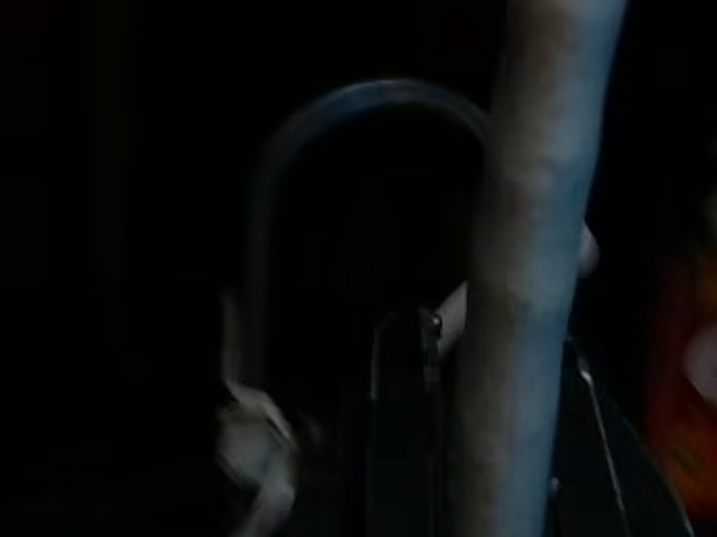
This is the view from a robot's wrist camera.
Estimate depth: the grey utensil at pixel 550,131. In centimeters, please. It's 6.2 cm away.
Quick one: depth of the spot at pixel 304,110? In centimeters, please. 44.3 cm.
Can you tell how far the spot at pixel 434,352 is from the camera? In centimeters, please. Depth: 8.5 cm.
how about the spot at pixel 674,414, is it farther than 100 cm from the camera no
